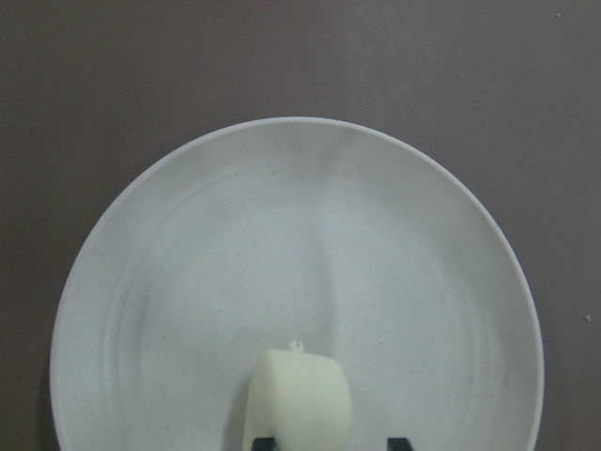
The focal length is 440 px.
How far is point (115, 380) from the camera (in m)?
0.18
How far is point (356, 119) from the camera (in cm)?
23.9
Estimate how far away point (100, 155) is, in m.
0.21
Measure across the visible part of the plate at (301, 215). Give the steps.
True size ~ 19.6 cm
Opposite edges: (66, 284), (527, 284)
Apparent size = 527 - 66 = 461 px
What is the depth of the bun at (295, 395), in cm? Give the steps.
True size ~ 4.3 cm
Opposite edges: (248, 395), (350, 395)
Apparent size = 350 - 248 = 102 px
Distance = focal length * true size / apparent size = 440 * 4.3 / 102 = 18.5 cm
